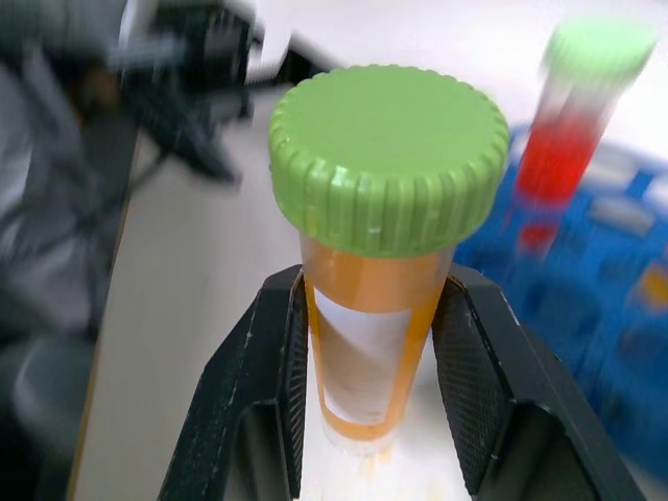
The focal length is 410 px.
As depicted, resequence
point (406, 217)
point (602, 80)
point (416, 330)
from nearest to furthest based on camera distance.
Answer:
point (406, 217), point (416, 330), point (602, 80)

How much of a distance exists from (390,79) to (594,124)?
133mm

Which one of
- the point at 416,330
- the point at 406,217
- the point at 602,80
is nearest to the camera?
the point at 406,217

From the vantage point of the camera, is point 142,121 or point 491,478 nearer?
point 491,478

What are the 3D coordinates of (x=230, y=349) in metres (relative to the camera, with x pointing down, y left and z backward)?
(0.016, 0.016, -0.067)

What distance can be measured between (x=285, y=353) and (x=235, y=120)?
19.1 cm

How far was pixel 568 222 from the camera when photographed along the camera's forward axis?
0.184 meters

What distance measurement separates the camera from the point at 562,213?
0.188 metres

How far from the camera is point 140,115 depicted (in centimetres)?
16.7

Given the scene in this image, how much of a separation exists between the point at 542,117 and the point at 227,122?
15.6cm

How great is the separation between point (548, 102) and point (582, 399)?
5.62 inches

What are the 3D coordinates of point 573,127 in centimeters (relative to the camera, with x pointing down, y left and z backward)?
(-4.9, -9.9, -16.6)

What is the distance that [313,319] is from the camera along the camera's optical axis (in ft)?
0.278

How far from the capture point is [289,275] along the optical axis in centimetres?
8.4

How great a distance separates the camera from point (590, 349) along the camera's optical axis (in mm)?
148

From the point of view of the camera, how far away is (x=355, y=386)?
9.3cm

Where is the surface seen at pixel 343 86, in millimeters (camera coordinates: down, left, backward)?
(-28, -2, -72)

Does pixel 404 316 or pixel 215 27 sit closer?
pixel 404 316

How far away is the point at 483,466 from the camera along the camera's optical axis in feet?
0.211

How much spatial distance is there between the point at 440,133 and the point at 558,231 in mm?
147

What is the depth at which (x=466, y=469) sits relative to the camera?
0.236 feet
